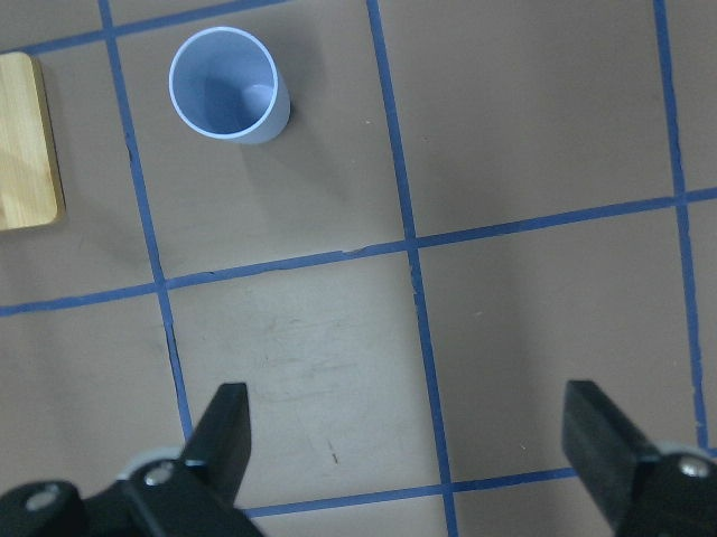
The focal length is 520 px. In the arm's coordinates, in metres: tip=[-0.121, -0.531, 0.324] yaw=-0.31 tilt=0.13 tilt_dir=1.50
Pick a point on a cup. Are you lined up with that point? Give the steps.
Cup: pixel (227, 88)
Spot straight below the gripper: (399, 281)
Error right in the image ≈ -0.147 m
Error up in the image ≈ 0.171 m
Image right, in the arm's axes = (cos(yaw), sin(yaw)) = (cos(-0.31), sin(-0.31)) = (0.952, -0.305)
Image up, in the arm's axes = (-sin(yaw), cos(yaw)) = (0.305, 0.952)
Move = error right × image right + error up × image up = -0.147 × (0.952, -0.305) + 0.171 × (0.305, 0.952) = (-0.088, 0.208) m
Goal = tip + move = (-0.121, -0.531) + (-0.088, 0.208) = (-0.209, -0.323) m
Length of the move = √((-0.088)² + 0.208²) = 0.226 m
Lined up (within 0.02 m)? 0.226 ≥ 0.02, so no
